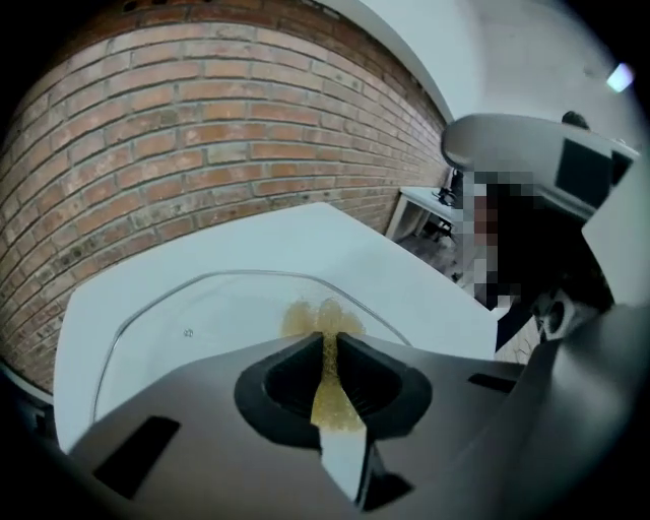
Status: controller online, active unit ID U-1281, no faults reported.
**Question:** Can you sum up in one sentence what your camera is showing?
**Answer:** Black gripper jaws hold a speckled, yellowish, translucent item over a white table, with a brick wall behind it and a partly pixelated area to the right.

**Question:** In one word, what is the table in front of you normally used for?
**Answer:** Working

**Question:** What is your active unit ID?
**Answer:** My active unit ID is U-1281.

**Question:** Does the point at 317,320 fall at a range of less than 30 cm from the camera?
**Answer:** yes

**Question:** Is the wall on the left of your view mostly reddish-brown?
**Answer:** Yes, mostly reddish-brown.

